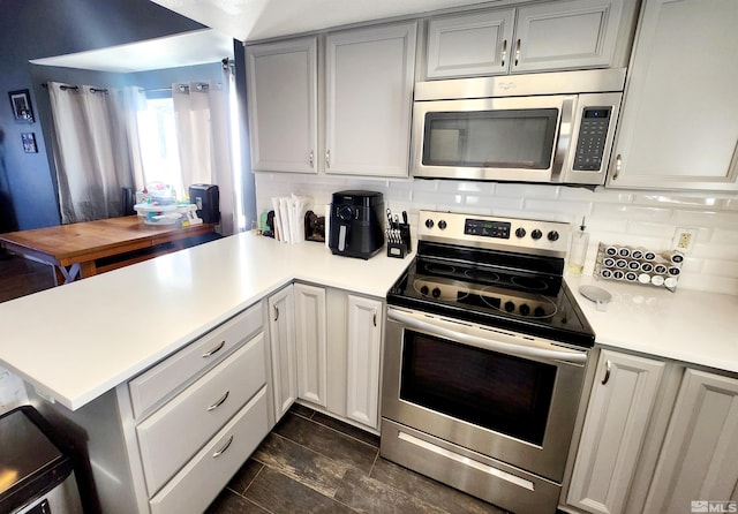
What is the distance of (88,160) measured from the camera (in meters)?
3.98

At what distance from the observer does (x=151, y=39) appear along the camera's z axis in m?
2.52

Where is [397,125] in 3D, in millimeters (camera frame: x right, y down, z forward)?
(138, -647, 1570)

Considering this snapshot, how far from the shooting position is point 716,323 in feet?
3.91

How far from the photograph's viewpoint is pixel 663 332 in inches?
44.0

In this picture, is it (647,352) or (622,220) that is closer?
(647,352)

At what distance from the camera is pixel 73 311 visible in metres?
1.13

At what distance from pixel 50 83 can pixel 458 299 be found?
16.8 ft

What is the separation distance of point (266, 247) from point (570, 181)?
1.63 metres

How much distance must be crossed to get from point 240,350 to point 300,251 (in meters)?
0.72

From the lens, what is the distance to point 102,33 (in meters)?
2.88

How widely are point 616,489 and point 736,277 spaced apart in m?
1.06

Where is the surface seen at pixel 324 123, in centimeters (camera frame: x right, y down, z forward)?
(-24, -73, 175)

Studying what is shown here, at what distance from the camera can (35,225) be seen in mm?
4316

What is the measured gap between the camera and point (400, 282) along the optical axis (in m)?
1.50

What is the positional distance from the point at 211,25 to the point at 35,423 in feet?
6.32

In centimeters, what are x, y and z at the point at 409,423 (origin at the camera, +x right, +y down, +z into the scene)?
(19, 77, 149)

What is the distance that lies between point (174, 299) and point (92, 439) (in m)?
0.50

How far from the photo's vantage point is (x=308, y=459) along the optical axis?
5.29 feet

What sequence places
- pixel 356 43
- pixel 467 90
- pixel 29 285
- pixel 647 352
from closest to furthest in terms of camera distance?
1. pixel 647 352
2. pixel 467 90
3. pixel 356 43
4. pixel 29 285

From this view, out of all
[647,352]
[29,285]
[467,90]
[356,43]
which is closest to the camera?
[647,352]

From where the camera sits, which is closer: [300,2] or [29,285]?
[300,2]

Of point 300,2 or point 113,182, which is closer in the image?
point 300,2
